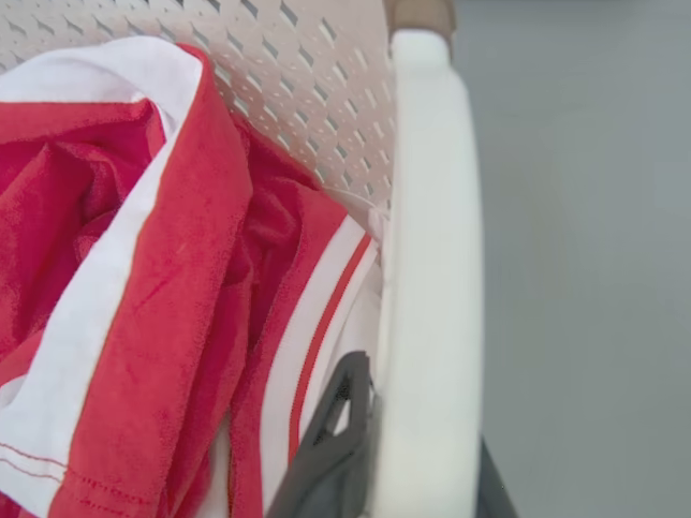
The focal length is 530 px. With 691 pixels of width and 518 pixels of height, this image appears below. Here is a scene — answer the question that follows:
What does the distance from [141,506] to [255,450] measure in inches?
1.31

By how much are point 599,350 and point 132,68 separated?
190mm

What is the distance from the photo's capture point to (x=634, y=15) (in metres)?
0.22

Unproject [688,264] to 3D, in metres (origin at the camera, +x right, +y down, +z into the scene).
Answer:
(0.136, 0.002, 0.201)

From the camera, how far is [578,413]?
200 millimetres

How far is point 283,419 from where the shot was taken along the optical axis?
0.515 feet

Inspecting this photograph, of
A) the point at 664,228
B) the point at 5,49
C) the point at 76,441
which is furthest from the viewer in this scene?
the point at 664,228

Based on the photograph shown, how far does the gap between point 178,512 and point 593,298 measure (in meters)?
0.17

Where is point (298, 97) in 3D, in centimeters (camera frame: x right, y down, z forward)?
(-1.3, -4.4, 14.6)

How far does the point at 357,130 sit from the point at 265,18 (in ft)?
0.12

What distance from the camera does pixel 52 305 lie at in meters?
0.18

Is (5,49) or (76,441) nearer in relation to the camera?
(76,441)

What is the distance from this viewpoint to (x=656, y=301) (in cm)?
20.1

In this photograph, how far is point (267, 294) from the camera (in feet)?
0.54

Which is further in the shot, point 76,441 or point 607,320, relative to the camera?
point 607,320

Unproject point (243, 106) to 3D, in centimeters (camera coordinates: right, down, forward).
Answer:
(-3.0, -4.5, 16.2)

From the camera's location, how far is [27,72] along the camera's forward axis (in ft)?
0.51

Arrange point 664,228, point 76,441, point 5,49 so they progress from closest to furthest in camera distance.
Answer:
point 76,441 → point 5,49 → point 664,228

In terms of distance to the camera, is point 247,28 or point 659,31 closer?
point 247,28

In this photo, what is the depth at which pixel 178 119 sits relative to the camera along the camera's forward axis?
0.493ft

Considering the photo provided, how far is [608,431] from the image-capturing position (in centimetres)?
19.5

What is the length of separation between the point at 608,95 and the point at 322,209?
141 mm
